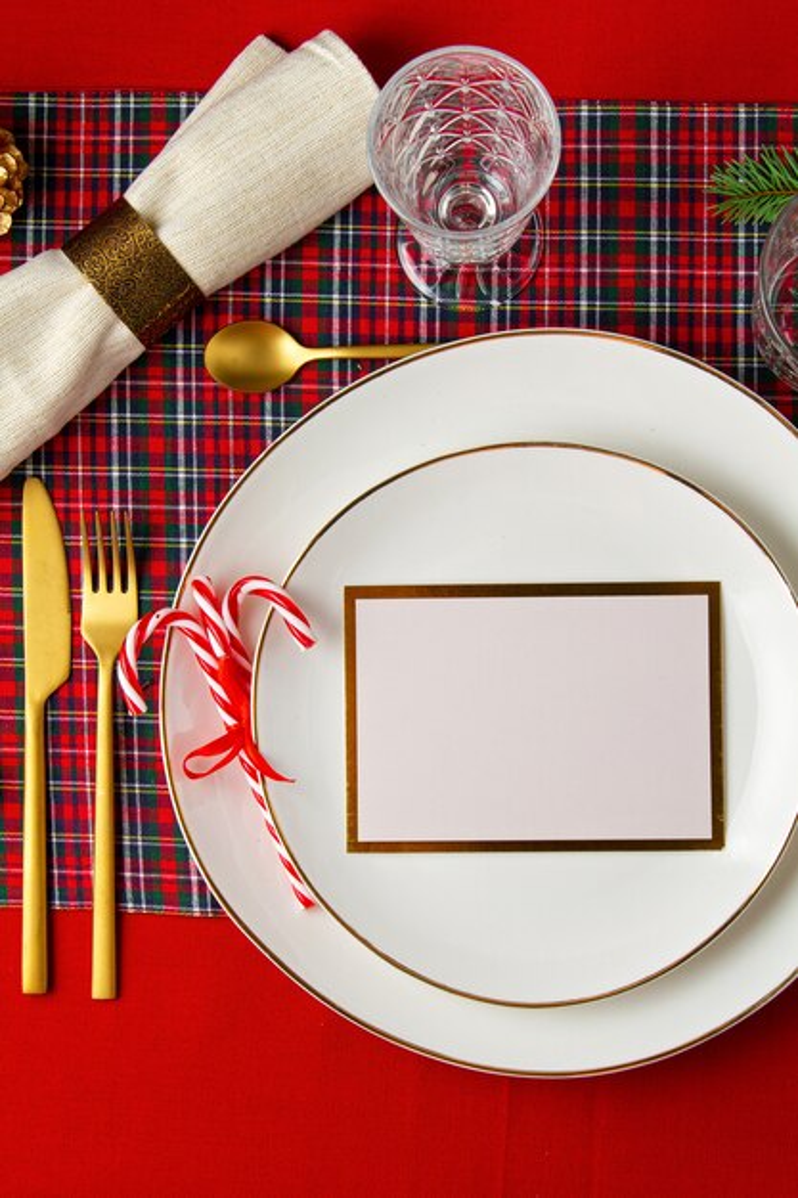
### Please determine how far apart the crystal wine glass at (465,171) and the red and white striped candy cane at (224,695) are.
242 mm

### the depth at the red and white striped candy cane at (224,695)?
765 mm

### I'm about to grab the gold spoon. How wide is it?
27 mm

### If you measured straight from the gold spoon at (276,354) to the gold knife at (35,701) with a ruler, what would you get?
179 mm

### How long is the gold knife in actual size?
215 mm

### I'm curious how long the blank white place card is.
152 mm

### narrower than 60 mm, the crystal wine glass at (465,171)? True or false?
False

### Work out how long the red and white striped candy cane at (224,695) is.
139 mm

